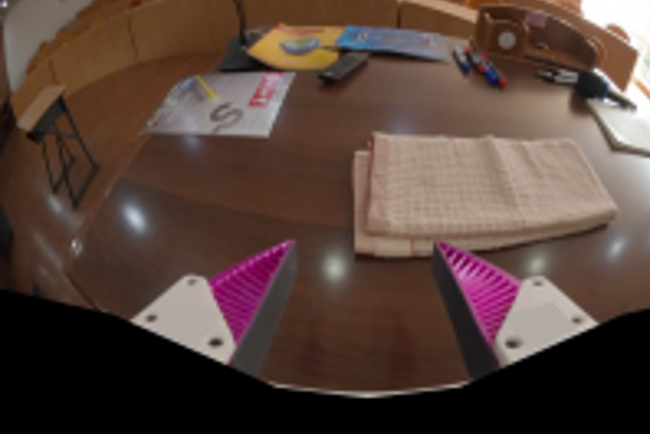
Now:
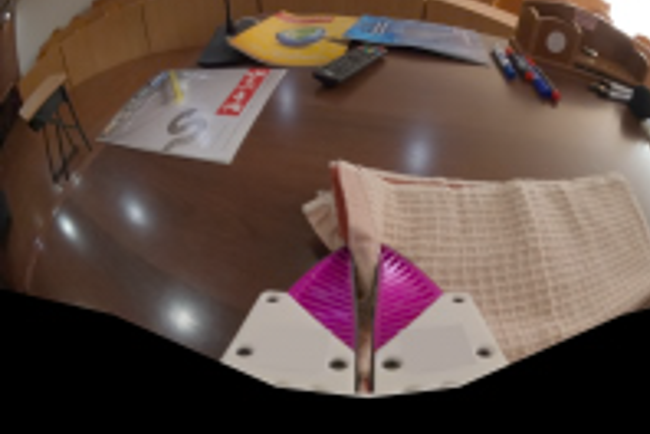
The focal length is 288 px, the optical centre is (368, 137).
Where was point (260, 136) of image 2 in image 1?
[287, 118]
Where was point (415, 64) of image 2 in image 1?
[391, 64]
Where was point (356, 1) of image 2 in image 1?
[335, 6]
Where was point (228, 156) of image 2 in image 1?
[265, 132]
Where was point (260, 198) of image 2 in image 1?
[295, 155]
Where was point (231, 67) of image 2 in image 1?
[249, 71]
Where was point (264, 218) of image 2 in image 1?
[300, 166]
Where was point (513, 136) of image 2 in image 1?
[463, 112]
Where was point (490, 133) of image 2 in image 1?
[446, 110]
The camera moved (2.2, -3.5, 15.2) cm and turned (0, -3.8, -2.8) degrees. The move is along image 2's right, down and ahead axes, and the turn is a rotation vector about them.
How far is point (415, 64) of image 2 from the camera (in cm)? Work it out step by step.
Same point in image 1: (391, 64)
Lens distortion: small
Corrected for the turn = (391, 64) rotated by (0, 3.8, 2.8) degrees = (414, 65)
Disparity in x = 414 - 415 = -1 px, too small to triangulate
Depth ≈ 47.0 cm
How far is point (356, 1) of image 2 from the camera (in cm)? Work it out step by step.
Same point in image 1: (335, 6)
Lens distortion: too large to triangulate
Depth ≈ 205.0 cm
